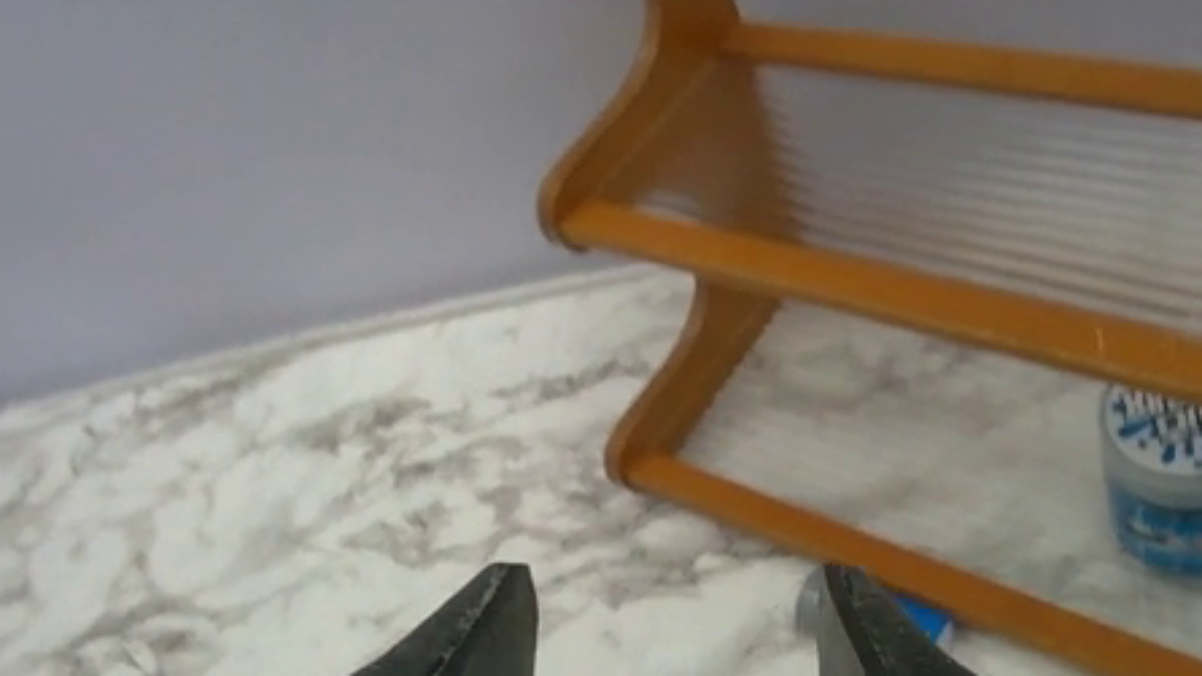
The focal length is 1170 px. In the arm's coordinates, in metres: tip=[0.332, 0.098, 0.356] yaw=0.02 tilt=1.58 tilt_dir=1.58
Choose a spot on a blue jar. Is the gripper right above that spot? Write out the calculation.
Blue jar: at (1187, 456)
Spot straight below the gripper: below the picture
Gap right in the picture ≈ 0.103 m
Gap up in the picture ≈ 0.192 m
Picture right, in the arm's axes = (cos(yaw), sin(yaw)) = (cos(0.02), sin(0.02)) = (1.000, 0.020)
Picture up, in the arm's axes = (-sin(yaw), cos(yaw)) = (-0.020, 1.000)
Move = gap right · picture right + gap up · picture up = 0.103 · (1.000, 0.020) + 0.192 · (-0.020, 1.000) = (0.099, 0.194) m
Goal = tip + move = (0.332, 0.098) + (0.099, 0.194) = (0.431, 0.292) m
Length of the move = √(0.099² + 0.194²) = 0.218 m
Lined up (within 0.02 m)? 0.218 ≥ 0.02, so no
